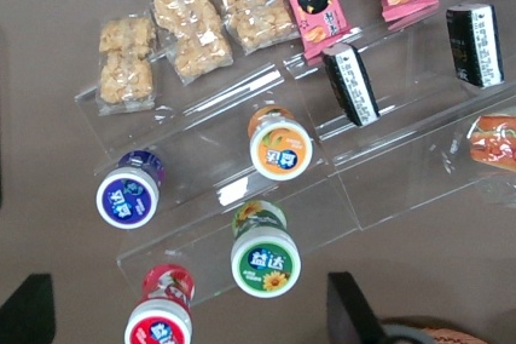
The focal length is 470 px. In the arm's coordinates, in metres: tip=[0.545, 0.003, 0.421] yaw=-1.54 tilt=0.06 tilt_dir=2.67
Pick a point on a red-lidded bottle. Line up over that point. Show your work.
Red-lidded bottle: pixel (160, 327)
Where the gripper would land: (228, 96)
Gap right in the image ≈ -0.053 m
Gap up in the image ≈ -0.158 m
Image right, in the arm's axes = (cos(yaw), sin(yaw)) = (cos(-1.54), sin(-1.54)) = (0.031, -1.000)
Image up, in the arm's axes = (-sin(yaw), cos(yaw)) = (1.000, 0.031)
Move = gap right · image right + gap up · image up = -0.053 · (0.031, -1.000) + (-0.158) · (1.000, 0.031) = (-0.160, 0.048) m
New position = tip + move = (0.545, 0.003) + (-0.160, 0.048) = (0.385, 0.051) m
Length of the move = √((-0.160)² + 0.048²) = 0.167 m
Lined up before moving (within 0.02 m)? 0.167 ≥ 0.02, so no
